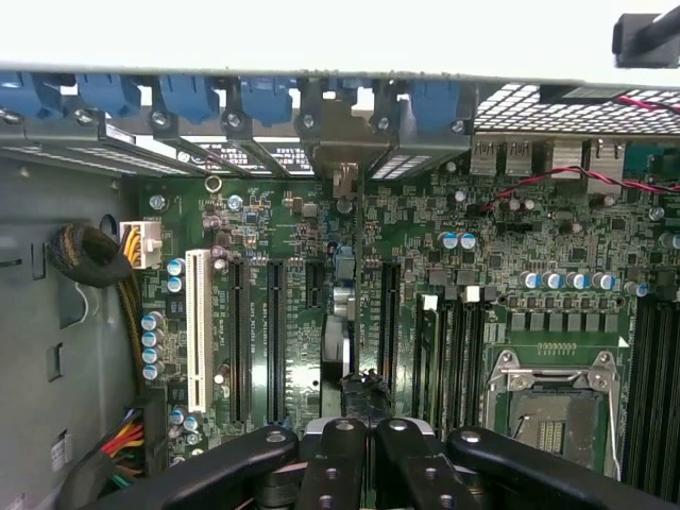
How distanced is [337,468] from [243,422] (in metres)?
0.163

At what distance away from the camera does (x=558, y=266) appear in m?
0.228

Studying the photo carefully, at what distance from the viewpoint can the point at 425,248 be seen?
226 mm

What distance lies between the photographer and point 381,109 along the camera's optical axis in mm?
113

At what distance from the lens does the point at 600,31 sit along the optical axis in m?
0.073

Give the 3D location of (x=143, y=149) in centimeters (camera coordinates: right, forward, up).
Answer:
(-6.5, 13.9, 3.7)

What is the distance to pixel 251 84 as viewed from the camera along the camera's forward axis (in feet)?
0.324

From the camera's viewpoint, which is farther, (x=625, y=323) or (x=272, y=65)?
(x=625, y=323)

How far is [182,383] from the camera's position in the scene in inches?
9.00

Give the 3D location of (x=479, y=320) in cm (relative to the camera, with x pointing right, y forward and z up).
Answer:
(7.6, 22.6, -3.3)

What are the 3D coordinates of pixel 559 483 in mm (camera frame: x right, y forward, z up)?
(43, 81, -44)

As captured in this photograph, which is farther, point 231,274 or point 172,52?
point 231,274

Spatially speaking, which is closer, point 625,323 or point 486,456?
point 486,456

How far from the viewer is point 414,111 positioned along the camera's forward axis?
0.105 meters

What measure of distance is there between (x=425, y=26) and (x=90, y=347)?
19.6 cm

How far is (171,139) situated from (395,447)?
0.099 m

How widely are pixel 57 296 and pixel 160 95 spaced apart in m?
0.109

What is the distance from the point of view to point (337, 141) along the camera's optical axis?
4.51 inches

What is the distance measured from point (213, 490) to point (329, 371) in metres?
0.078

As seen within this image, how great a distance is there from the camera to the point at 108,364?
208 mm

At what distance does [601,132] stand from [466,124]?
111mm
